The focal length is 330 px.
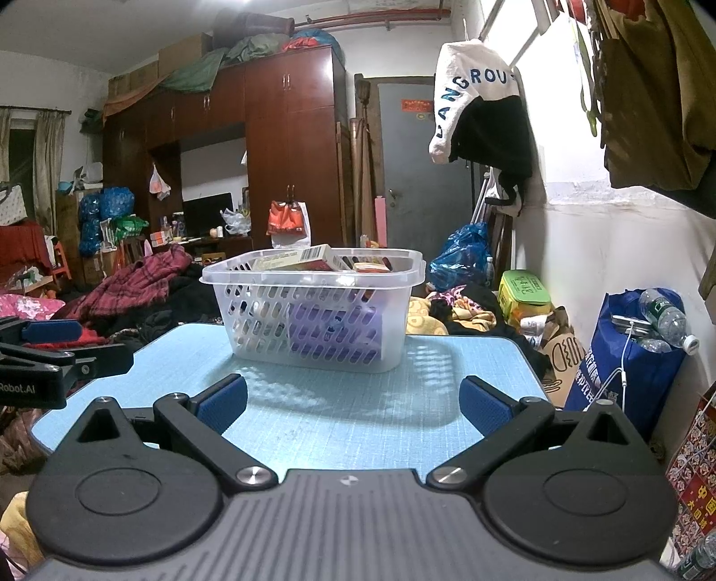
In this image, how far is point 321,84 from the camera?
2.224m

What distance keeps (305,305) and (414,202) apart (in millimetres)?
2503

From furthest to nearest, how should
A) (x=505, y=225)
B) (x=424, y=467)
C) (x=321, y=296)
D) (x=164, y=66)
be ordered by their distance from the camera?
(x=164, y=66), (x=505, y=225), (x=321, y=296), (x=424, y=467)

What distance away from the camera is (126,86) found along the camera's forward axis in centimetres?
241.3

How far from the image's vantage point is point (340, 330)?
391mm

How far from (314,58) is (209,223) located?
1.777m

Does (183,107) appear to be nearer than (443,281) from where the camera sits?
No

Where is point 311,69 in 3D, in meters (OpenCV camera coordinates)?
(-0.348, -1.851, 2.190)

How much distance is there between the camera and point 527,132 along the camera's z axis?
3.823 ft

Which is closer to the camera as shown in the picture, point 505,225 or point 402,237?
point 505,225

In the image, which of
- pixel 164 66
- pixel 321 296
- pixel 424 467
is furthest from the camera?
pixel 164 66

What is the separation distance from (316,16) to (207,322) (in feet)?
10.055

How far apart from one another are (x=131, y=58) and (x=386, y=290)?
437.0cm

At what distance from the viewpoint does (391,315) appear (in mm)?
377

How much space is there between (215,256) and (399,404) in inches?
109.04

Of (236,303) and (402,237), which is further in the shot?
(402,237)

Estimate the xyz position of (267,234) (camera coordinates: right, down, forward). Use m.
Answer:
(-0.713, -0.537, 2.634)

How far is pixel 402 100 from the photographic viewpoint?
2.441m

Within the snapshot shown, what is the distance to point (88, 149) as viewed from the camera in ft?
8.707

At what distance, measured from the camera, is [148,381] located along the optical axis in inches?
14.58

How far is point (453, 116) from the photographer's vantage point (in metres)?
1.112

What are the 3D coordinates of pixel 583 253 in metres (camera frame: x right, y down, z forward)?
(0.710, -0.146, 0.854)

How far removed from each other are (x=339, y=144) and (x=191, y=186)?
1.756 meters
